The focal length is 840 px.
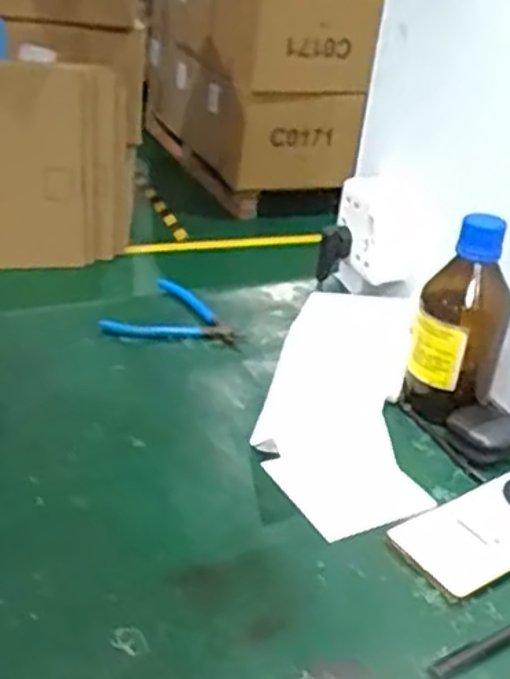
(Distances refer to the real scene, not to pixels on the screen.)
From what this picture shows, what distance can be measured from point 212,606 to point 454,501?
0.218 m

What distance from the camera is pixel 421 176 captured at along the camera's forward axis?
0.881 m

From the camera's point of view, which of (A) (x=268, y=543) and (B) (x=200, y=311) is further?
(B) (x=200, y=311)

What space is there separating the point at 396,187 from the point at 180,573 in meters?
0.508

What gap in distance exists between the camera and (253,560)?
605 millimetres

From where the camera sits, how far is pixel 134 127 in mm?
2476

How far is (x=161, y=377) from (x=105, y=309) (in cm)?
12.4

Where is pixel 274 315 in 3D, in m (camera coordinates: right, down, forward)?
(0.021, -0.025, 0.937)

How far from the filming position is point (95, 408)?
750 millimetres

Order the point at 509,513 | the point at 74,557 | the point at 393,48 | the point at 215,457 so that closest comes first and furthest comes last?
the point at 74,557
the point at 509,513
the point at 215,457
the point at 393,48

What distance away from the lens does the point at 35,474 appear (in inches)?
25.89

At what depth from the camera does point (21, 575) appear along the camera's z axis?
0.563 meters

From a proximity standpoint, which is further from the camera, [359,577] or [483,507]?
[483,507]

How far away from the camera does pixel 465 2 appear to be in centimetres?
81.4

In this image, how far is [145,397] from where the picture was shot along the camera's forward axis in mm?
786

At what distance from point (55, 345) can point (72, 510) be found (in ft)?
0.797

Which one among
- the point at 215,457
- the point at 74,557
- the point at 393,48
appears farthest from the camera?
the point at 393,48

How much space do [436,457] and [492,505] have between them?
7.9 cm

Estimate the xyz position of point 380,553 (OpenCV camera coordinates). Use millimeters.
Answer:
(93, 159, 615)

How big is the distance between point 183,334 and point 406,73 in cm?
35.1

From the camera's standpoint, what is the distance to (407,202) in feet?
2.929

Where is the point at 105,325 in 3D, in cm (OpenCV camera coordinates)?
(-15.3, -1.4, 85.7)

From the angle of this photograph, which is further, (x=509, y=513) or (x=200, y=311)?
(x=200, y=311)
